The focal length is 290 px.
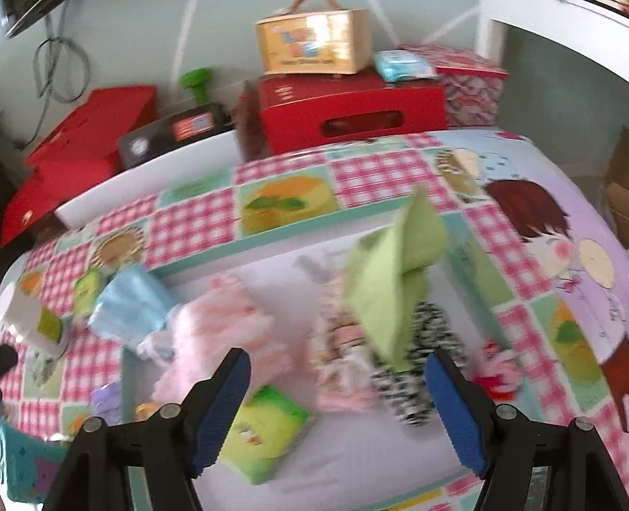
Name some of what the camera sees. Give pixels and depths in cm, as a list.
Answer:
- green pack (267, 433): 16.0 cm
- small red-and-pink doll (497, 367): 15.8 cm
- pink fluffy toy (229, 323): 16.8 cm
- yellow case (315, 40): 44.7 cm
- green cloth (391, 281): 15.6 cm

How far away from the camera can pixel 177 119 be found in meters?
0.394

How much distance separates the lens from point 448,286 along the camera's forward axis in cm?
23.4

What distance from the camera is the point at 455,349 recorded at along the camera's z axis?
17.2 cm

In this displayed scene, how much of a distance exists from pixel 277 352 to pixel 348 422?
7.4cm

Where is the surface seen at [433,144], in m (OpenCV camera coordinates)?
(0.168, -0.163, 0.377)

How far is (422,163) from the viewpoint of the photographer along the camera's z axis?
0.350 m

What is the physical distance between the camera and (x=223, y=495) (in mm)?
153

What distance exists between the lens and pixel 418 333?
188mm

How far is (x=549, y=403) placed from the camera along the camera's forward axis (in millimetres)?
151

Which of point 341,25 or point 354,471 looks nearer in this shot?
point 354,471

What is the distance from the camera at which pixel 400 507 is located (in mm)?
134

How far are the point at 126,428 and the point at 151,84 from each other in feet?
2.535

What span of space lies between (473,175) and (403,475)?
1.116 ft

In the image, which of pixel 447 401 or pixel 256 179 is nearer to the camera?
pixel 447 401

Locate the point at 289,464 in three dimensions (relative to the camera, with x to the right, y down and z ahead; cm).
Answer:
(-2.0, 14.3, 16.5)

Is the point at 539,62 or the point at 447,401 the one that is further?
the point at 539,62

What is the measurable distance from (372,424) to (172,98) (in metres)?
0.778
